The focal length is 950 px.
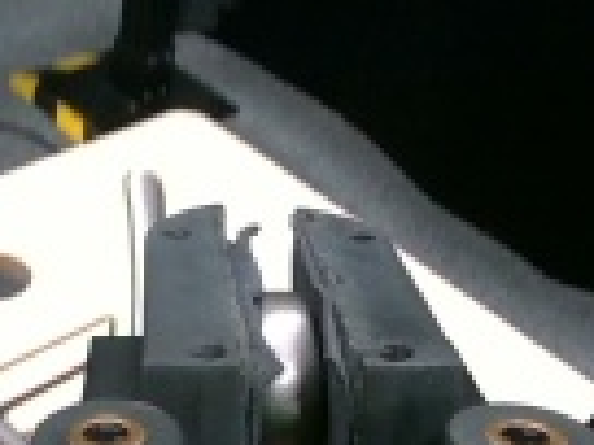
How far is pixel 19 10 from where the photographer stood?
85.78 inches

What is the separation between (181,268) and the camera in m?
0.096

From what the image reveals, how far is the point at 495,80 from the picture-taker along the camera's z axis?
1488 mm

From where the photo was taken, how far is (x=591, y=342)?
57.35 inches

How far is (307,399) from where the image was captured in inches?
3.64

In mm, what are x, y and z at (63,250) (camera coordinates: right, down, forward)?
(-156, 19, 615)

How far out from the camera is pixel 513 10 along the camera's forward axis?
4.653ft

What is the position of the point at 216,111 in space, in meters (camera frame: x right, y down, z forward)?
(-0.160, -0.212, 1.813)

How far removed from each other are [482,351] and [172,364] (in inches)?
22.05

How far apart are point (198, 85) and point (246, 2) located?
183 millimetres

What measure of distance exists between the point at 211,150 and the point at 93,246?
6.03 inches

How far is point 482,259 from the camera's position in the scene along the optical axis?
1.584m

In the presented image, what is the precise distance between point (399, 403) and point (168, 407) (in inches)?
0.77

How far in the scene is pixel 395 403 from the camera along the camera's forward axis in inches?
3.21

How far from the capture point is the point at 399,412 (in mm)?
82

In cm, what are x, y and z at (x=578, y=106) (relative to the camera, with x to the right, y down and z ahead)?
(39.1, -16.3, 139.8)
